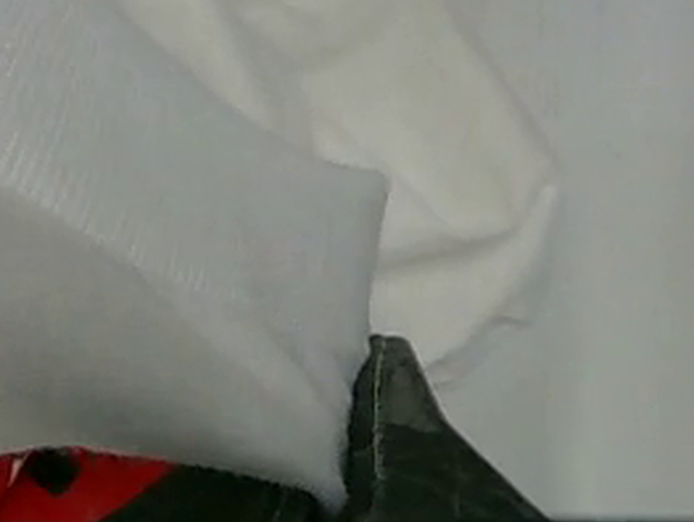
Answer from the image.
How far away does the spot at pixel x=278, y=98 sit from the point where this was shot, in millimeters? The depth is 279 millimeters.
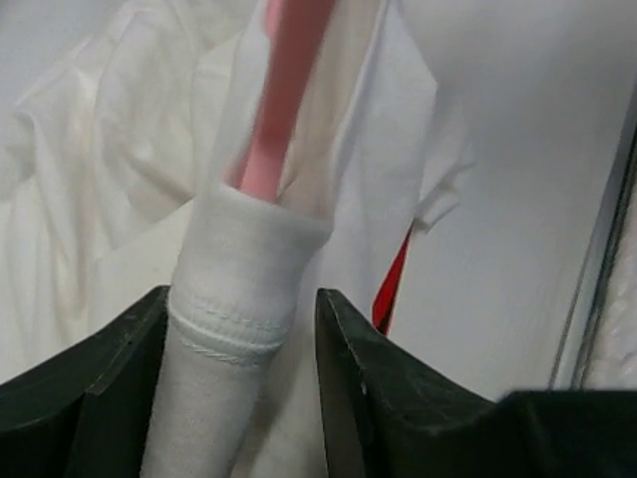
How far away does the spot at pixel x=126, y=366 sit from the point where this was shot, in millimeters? The depth is 100 millimeters.
